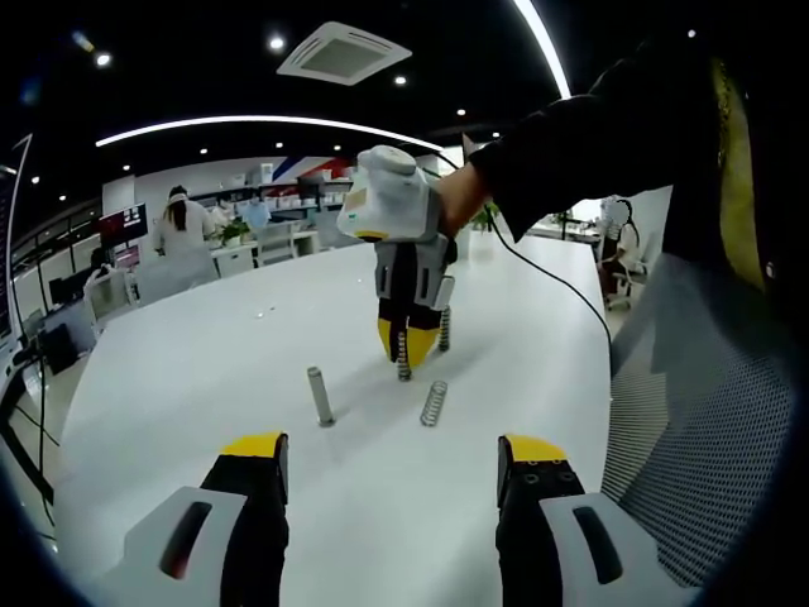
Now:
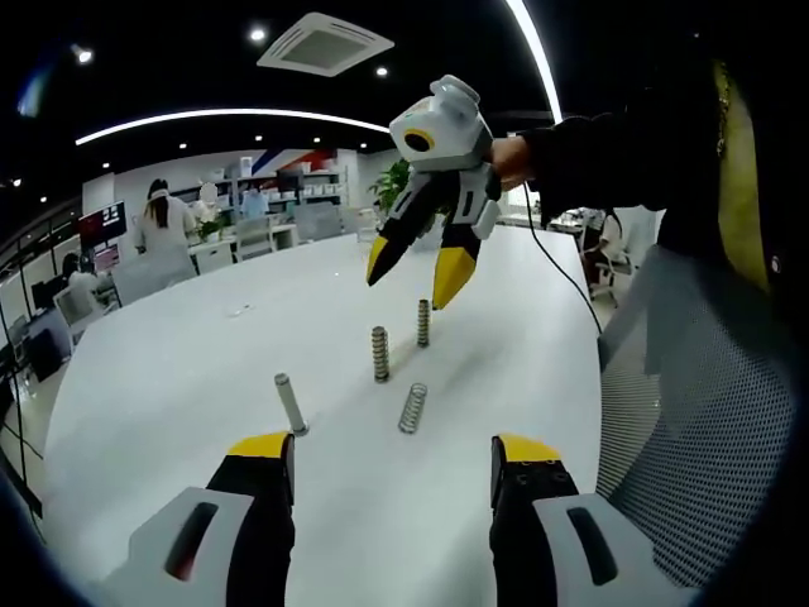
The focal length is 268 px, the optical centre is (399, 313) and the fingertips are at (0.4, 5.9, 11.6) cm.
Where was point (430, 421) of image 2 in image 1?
[450, 416]
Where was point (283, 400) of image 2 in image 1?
[314, 391]
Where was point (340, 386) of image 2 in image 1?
[366, 382]
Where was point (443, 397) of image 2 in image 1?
[462, 394]
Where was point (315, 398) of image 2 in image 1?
[342, 393]
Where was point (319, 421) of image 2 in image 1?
[345, 414]
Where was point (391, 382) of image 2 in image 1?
[413, 380]
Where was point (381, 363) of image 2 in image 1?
[404, 363]
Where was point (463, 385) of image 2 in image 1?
[481, 383]
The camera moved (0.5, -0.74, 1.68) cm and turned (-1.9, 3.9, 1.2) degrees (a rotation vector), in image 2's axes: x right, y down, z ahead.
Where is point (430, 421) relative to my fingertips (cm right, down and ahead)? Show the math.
In image 1: (450, 416)
Lens distortion: small
Corrected for the turn = (450, 416) rotated by (1.9, -3.9, -1.2) degrees = (433, 404)
Shift in y = 404 - 421 = -17 px
Pixels from centre = 404 - 313 = 91 px
Depth = (focal length * move down - pixels from centre * move ahead) / shift = (268 * (-0.74) - 91 * 1.68) / (-17) = (-198.32 - 152.88) / (-17) = -351.2 / (-17) = 20.7 cm
Right of the camera ≈ 2.6 cm
Down from the camera ≈ 8.8 cm
Offset = (right, down, depth) - fingertips = (2.6, 8.8, 20.7) - (0.4, 5.9, 11.6) = (2.2, 2.9, 9.1) cm
Would the fingertips close on that exact spot? no
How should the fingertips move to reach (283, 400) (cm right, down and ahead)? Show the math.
In image 1: (314, 391)
Lens distortion: too large to triangulate
Estimated depth ≈ 18.2 cm
Right of the camera ≈ -8.8 cm
Down from the camera ≈ 6.6 cm
Offset = (right, down, depth) - fingertips = (-8.8, 6.6, 18.2) - (0.4, 5.9, 11.6) = (-9.2, 0.7, 6.6) cm
Would the fingertips close on that exact spot? no
